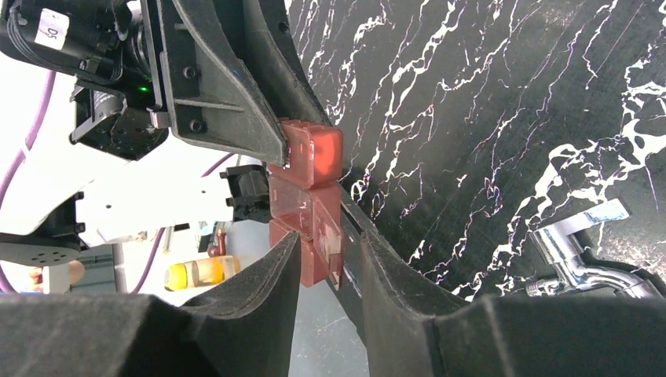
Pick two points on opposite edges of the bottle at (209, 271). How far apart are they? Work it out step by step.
Actual span ≈ 17.9 cm
Opposite edges: (164, 279), (238, 267)
Span in the image = √((238 - 164)² + (279 - 267)²) = 75 px
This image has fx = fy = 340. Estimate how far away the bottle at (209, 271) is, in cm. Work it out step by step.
Depth = focal length × actual span / span in the image = 340 × 17.9 / 75 = 81.1 cm
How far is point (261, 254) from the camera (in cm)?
79.2
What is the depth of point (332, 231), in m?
0.171
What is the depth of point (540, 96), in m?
0.296
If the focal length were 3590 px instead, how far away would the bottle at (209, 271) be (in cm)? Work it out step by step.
Depth = focal length × actual span / span in the image = 3590 × 17.9 / 75 = 856.8 cm
